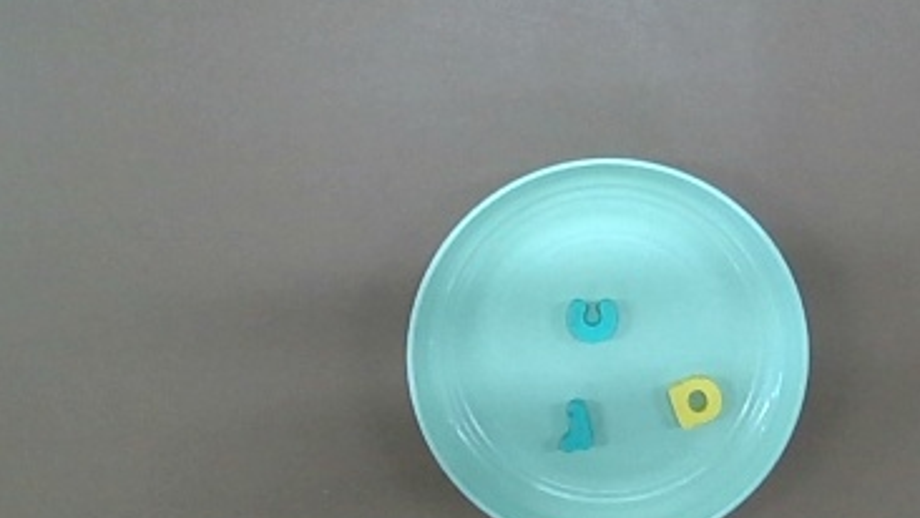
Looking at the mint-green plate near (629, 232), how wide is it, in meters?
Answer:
About 0.20 m.
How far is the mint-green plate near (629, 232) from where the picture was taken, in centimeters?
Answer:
About 49 cm.
